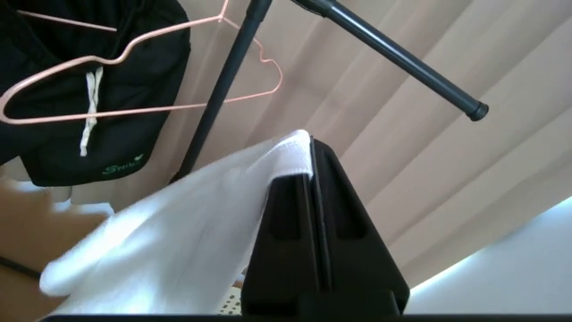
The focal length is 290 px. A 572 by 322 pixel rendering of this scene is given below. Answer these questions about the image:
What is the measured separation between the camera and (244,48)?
0.376 m

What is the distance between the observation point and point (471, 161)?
84.2cm

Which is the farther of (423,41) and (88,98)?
(423,41)

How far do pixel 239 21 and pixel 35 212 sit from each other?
1081 mm

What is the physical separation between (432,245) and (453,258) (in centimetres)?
10.0

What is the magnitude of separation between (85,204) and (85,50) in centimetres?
98.8

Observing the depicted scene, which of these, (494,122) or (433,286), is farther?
(433,286)

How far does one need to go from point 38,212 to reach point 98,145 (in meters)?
0.829

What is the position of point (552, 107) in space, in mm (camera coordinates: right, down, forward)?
(663, -130, 713)

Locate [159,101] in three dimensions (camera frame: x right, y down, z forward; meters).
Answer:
(-0.248, -0.118, 0.584)

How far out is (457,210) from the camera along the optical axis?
0.950 metres

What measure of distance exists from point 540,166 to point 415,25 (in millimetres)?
533

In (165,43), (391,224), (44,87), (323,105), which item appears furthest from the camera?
(391,224)

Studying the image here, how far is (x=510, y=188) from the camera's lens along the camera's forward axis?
858 mm

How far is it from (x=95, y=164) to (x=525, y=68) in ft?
3.263

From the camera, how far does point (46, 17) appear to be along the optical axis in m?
0.411

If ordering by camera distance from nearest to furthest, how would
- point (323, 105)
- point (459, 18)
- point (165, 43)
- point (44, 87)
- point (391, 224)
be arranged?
point (44, 87), point (165, 43), point (459, 18), point (323, 105), point (391, 224)

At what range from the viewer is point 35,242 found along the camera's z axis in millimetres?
1052

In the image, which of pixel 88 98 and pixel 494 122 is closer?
pixel 88 98

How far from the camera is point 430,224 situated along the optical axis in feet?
3.326

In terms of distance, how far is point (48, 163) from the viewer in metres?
0.571

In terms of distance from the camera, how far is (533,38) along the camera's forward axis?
649mm

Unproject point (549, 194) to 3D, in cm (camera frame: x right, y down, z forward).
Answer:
(76.4, 9.8, 83.1)
